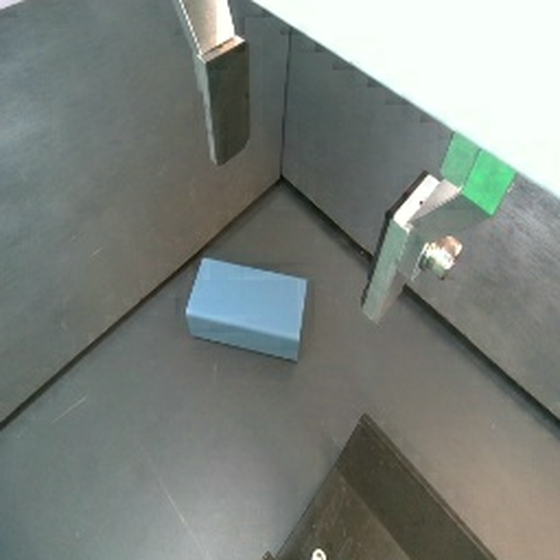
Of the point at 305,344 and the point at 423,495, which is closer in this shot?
the point at 423,495

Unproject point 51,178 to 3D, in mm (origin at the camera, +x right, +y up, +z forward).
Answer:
(-188, 66, 287)

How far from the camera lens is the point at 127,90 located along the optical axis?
1.029 ft

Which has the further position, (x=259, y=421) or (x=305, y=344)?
(x=305, y=344)

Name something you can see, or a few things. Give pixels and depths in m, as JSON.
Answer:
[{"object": "block", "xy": [248, 309], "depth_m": 0.298}]

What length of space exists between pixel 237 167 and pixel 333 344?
17.8 cm

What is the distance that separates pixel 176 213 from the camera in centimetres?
34.4

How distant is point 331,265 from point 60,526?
28.5cm

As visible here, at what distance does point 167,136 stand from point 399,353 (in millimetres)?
270

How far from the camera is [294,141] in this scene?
400 mm

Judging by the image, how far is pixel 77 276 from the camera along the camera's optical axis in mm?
302

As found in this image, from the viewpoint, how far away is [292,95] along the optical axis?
1.315 ft

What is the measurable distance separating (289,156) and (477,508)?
31.2 cm

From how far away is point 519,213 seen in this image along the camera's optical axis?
0.290 metres

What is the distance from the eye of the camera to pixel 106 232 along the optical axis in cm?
31.1

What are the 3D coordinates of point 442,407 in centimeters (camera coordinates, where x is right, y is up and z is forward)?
(14.5, -8.0, 29.0)

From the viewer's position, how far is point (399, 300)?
0.339 metres
